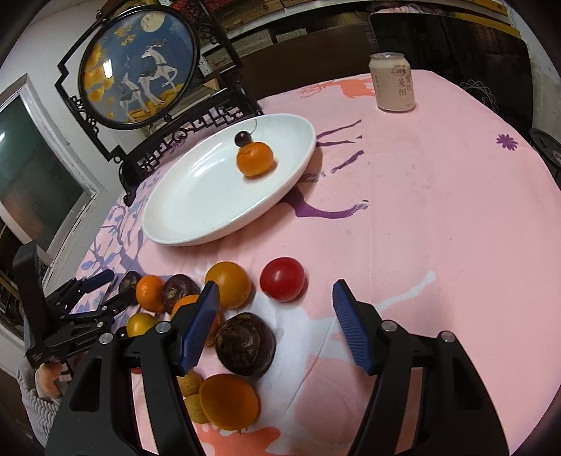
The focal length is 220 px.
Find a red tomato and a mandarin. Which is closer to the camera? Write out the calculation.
Red tomato: at (282, 278), depth ≈ 13.6 cm
Mandarin: at (254, 161), depth ≈ 23.4 cm
Compare the depths: 13.6 < 23.4
Answer: red tomato
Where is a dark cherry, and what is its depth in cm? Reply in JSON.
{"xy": [242, 139], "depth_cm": 30.4}
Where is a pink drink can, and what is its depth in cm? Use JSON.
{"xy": [392, 82], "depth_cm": 21.6}
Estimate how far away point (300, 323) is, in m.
0.135
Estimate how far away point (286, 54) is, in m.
0.791
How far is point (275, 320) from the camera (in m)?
0.144
